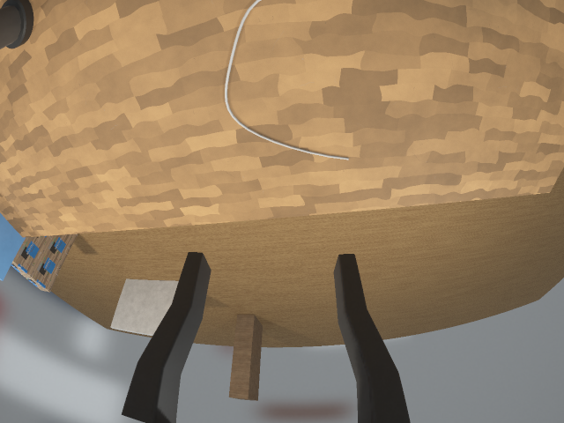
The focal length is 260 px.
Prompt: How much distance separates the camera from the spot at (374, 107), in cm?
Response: 32.4 cm

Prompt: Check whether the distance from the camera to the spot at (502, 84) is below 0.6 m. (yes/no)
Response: yes

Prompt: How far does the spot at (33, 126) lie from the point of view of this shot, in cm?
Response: 32.5 cm

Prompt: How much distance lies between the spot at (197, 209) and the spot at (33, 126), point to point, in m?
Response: 0.398 m

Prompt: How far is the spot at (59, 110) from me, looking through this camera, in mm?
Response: 311 mm

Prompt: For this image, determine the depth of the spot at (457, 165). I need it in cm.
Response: 38.3 cm

